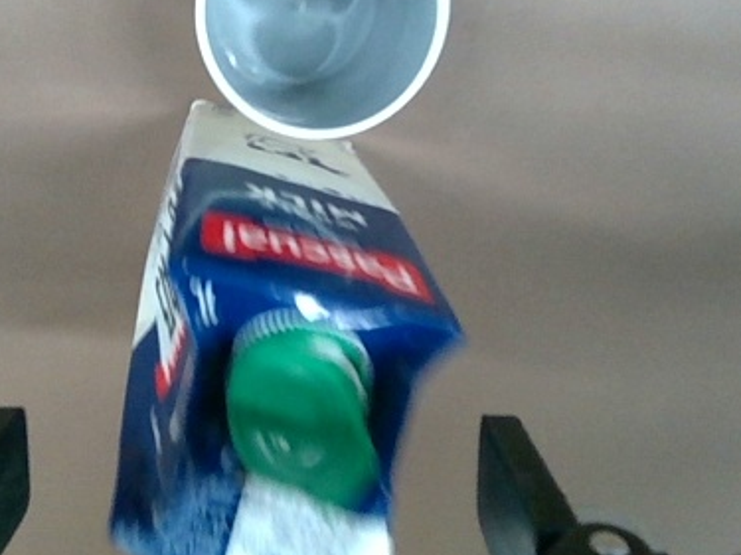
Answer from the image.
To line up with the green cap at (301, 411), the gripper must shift right.
